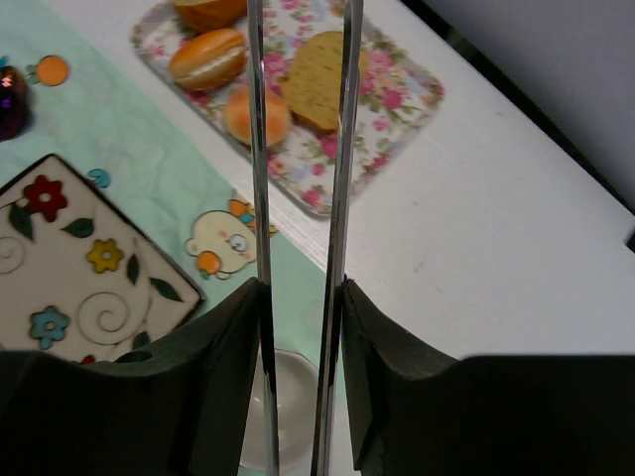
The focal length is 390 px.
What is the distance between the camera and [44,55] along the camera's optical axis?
0.404 metres

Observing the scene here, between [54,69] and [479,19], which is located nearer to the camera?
[54,69]

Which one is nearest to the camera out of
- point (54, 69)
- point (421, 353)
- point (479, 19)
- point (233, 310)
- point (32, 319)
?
point (421, 353)

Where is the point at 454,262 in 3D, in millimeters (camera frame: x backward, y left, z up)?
(-418, -148, -20)

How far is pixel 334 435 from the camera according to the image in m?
0.373

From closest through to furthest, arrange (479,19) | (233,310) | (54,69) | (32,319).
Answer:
(233,310) < (32,319) < (54,69) < (479,19)

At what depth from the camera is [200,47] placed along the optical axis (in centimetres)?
36.8

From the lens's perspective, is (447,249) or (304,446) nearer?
(304,446)

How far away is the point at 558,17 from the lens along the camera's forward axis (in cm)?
37.5

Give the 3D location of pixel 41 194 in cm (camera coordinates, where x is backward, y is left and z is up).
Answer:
(-36.8, 26.5, 4.7)

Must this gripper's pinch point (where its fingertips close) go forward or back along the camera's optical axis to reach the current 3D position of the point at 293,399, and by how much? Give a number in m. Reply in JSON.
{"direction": "forward", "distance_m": 0.218}

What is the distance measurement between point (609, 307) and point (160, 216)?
19.56 inches

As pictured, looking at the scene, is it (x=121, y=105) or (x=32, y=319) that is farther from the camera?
(x=121, y=105)

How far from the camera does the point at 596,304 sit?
42.9 centimetres

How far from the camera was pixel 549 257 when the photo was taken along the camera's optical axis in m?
0.432

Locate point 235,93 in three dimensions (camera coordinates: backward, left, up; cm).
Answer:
(-41.4, 8.8, 16.1)

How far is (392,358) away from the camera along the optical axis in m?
0.075

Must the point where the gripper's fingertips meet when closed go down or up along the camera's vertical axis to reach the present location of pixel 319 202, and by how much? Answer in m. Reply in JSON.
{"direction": "up", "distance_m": 0.060}

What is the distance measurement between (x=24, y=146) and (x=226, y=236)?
0.729ft

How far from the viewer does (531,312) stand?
419 mm

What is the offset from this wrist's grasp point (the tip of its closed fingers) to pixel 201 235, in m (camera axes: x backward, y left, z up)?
(-0.241, 0.110, 0.025)

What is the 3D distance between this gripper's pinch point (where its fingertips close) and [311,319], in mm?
247

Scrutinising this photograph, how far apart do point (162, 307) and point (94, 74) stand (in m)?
0.259

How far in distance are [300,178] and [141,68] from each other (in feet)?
0.685

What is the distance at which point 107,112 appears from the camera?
1.316 feet

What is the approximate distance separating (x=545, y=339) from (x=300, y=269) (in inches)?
10.83

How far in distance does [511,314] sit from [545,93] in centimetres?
25.8
